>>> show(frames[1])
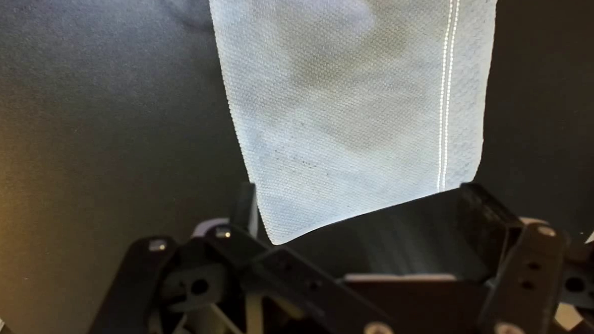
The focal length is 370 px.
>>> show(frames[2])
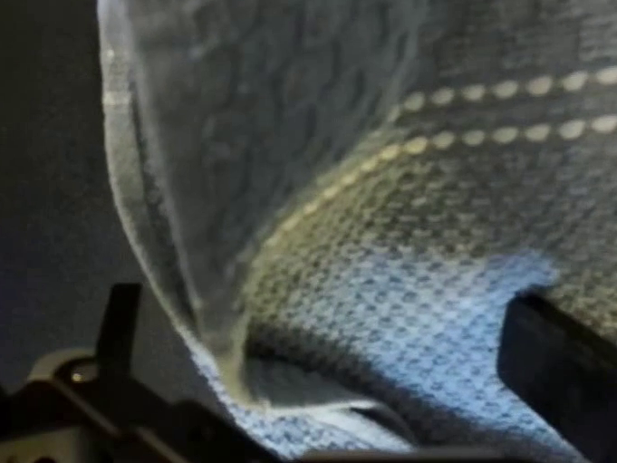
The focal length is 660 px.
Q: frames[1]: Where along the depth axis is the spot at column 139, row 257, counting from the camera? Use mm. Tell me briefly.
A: 103 millimeters from the camera.
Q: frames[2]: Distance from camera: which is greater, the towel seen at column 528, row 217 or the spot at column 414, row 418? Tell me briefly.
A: the spot at column 414, row 418
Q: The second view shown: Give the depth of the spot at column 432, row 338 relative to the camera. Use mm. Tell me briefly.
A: The depth is 163 millimeters.
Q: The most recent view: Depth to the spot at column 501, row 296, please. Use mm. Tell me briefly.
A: Depth: 155 millimeters.
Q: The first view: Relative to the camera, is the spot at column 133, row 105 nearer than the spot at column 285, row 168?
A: yes
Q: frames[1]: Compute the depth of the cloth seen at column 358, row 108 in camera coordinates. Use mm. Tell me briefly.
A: The camera is 477 millimeters from the cloth seen at column 358, row 108.
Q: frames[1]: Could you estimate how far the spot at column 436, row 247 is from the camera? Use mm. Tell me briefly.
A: Depth: 641 millimeters.
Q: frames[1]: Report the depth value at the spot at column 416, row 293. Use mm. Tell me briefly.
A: Roughly 94 millimeters from the viewpoint.
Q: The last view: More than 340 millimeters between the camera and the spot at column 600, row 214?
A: no
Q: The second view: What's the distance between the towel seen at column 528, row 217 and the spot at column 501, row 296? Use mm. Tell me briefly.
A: Around 20 millimeters, point to point.
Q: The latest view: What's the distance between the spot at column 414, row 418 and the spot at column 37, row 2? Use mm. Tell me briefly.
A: Around 138 millimeters.
